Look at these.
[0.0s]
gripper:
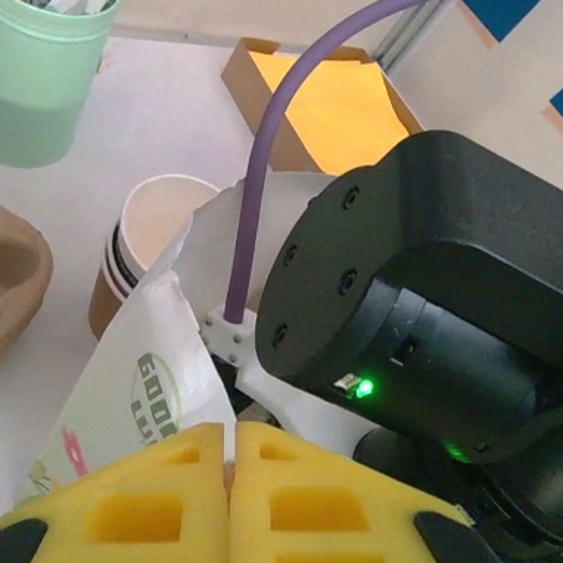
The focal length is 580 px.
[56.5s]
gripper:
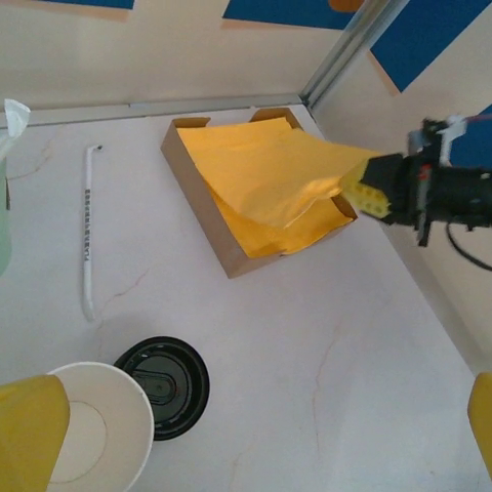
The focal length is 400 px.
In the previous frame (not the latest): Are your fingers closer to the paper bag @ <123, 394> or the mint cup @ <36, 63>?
The paper bag.
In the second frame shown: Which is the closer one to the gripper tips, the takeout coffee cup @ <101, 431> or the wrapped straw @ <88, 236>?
The takeout coffee cup.
